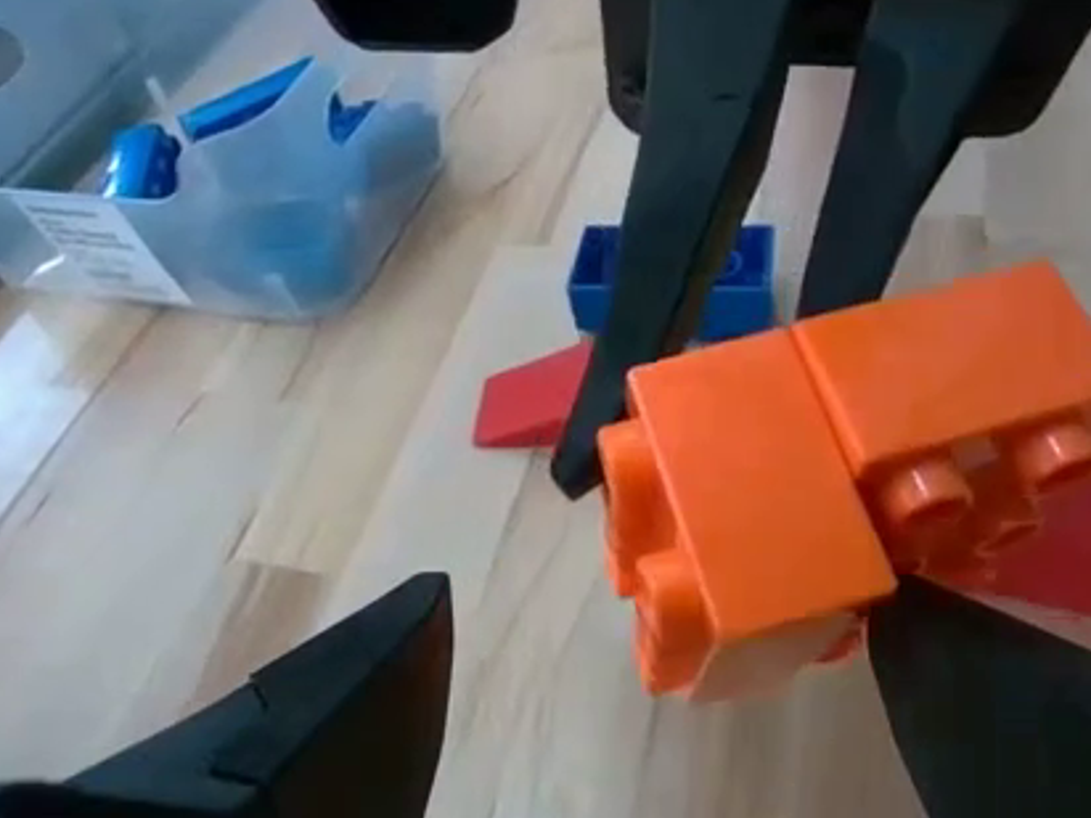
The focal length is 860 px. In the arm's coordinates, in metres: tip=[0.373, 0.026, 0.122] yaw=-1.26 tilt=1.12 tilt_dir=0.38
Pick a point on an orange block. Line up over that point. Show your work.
Orange block: at (745, 551)
Spot straight below the gripper: (658, 616)
Error right in the picture ≈ 0.011 m
Error up in the picture ≈ -0.007 m (measured in the arm's xy plane; from this camera angle, the point appears above the landing spot)
Picture right, in the arm's axes = (cos(yaw), sin(yaw)) = (cos(-1.26), sin(-1.26)) = (0.306, -0.952)
Picture up, in the arm's axes = (-sin(yaw), cos(yaw)) = (0.952, 0.306)
Move = error right × picture right + error up × picture up = 0.011 × (0.306, -0.952) + (-0.007) × (0.952, 0.306) = (-0.003, -0.013) m
Goal = tip + move = (0.373, 0.026) + (-0.003, -0.013) = (0.370, 0.013) m
Length of the move = √((-0.003)² + (-0.013)²) = 0.013 m
Lined up before moving (within 0.02 m)? 0.013 < 0.02, so yes
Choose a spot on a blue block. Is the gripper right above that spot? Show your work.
Blue block: at (740, 313)
Spot straight below the gripper: (658, 616)
Error right in the picture ≈ 0.031 m
Error up in the picture ≈ 0.161 m
Picture right, in the arm's axes = (cos(yaw), sin(yaw)) = (cos(-1.26), sin(-1.26)) = (0.306, -0.952)
Picture up, in the arm's axes = (-sin(yaw), cos(yaw)) = (0.952, 0.306)
Move = error right × picture right + error up × picture up = 0.031 × (0.306, -0.952) + 0.161 × (0.952, 0.306) = (0.163, 0.020) m
Goal = tip + move = (0.373, 0.026) + (0.163, 0.020) = (0.536, 0.046) m
Length of the move = √(0.163² + 0.020²) = 0.164 m
Lined up (within 0.02 m)? 0.164 ≥ 0.02, so no
